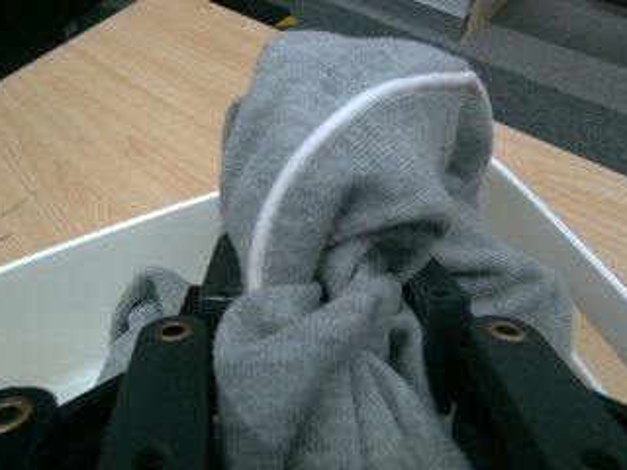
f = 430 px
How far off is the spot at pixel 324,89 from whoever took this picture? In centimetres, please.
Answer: 8.0 cm
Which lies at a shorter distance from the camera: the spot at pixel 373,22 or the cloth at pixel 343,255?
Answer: the cloth at pixel 343,255
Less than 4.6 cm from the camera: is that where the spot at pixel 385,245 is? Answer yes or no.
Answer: no
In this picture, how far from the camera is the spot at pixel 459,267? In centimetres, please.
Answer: 10.2 cm
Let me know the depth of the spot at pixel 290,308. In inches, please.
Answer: 2.9 in
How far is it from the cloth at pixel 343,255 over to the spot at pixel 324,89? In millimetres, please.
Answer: 31 mm
